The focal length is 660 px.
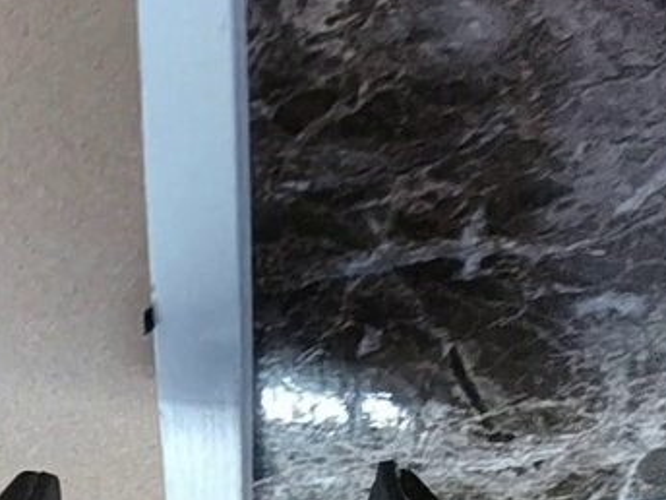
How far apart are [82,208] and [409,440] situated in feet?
0.26

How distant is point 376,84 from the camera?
0.11 meters

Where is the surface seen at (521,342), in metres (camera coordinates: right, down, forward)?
(0.037, 0.018, 0.126)

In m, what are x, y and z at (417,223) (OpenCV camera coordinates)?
(0.015, -0.005, 0.120)

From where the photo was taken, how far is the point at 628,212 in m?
0.12

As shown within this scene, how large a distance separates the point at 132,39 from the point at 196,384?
0.06 m

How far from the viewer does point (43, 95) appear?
0.347 ft

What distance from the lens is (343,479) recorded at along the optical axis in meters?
0.14

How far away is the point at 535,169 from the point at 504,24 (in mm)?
26

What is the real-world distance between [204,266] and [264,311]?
0.02m

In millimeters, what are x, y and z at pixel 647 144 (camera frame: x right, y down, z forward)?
(60, -18, 115)

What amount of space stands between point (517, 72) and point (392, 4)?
25 mm

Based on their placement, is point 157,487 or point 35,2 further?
point 157,487

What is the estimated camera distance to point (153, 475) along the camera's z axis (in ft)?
0.42

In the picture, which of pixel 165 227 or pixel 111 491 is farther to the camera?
pixel 111 491

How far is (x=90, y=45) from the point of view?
10.3cm

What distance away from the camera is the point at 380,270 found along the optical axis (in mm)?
123

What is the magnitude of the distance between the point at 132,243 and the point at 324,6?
5.3 centimetres

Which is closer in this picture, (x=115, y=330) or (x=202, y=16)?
(x=202, y=16)

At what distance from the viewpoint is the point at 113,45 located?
10.3cm

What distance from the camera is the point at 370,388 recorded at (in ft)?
0.43
